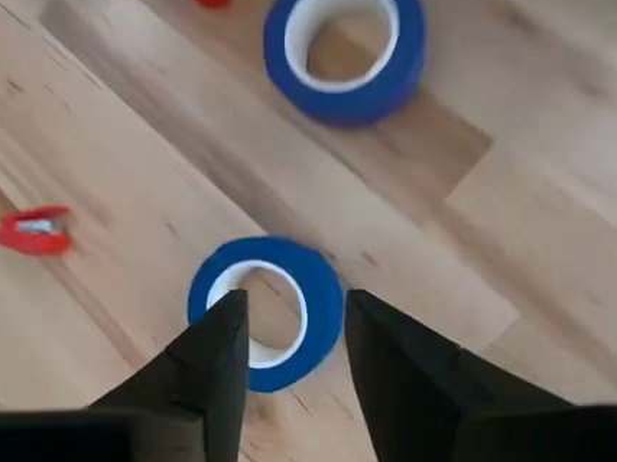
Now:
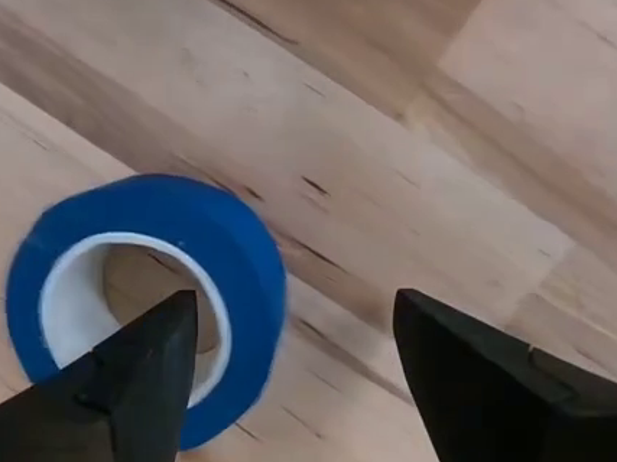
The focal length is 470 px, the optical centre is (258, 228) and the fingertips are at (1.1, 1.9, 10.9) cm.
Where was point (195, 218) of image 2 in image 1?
[299, 261]
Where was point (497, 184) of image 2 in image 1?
[476, 272]
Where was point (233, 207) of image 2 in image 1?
[320, 260]
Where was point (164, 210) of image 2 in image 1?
[285, 255]
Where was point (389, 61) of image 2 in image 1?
[417, 194]
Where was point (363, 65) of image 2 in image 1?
[402, 195]
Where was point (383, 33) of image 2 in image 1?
[415, 180]
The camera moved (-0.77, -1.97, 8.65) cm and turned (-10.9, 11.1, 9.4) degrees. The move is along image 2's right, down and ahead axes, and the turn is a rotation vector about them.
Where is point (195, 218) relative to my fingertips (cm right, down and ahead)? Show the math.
Match in image 1: (299, 261)
Lens distortion: small
With the camera's turn undone = (299, 261) rotated by (10.9, -11.1, -9.4) degrees = (205, 172)
Parallax in y = 172 - 218 = -46 px
Pixels from centre = 172 - 228 = -56 px
Depth = (focal length * move down - pixels from centre * move ahead) / parallax = (470 * (-1.97) - (-56) * 8.65) / (-46) = (-925.9 - (-484.4)) / (-46) = -441.5 / (-46) = 9.6 cm
Right of the camera = (x - centre x) * depth / focal length = (195 - 258) * 9.6 / 470 = -1.3 cm
Down from the camera = (y - centre y) * depth / focal length = (218 - 228) * 9.6 / 470 = -0.2 cm
From the fingertips = (right, down, depth) - fingertips = (-1.3, -0.2, 9.6) - (1.1, 1.9, 10.9) = (-2.4, -2.1, -1.3) cm
Between the fingers? no
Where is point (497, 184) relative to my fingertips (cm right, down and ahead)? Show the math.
Match in image 1: (476, 272)
Lens distortion: small
With the camera's turn undone = (476, 272) rotated by (10.9, -11.1, -9.4) degrees = (371, 156)
Parallax in x = 371 - 497 = -126 px
Pixels from centre = 371 - 258 = 113 px
Depth = (focal length * move right - pixels from centre * move ahead) / parallax = (470 * (-0.77) - 113 * 8.65) / (-126) = (-361.9 - 977.45) / (-126) = -1339.35 / (-126) = 10.6 cm
Right of the camera = (x - centre x) * depth / focal length = (497 - 258) * 10.6 / 470 = 5.4 cm
Down from the camera = (y - centre y) * depth / focal length = (184 - 228) * 10.6 / 470 = -1.0 cm
From the fingertips = (right, down, depth) - fingertips = (5.4, -1.0, 10.6) - (1.1, 1.9, 10.9) = (4.3, -2.9, -0.3) cm
Between the fingers? no
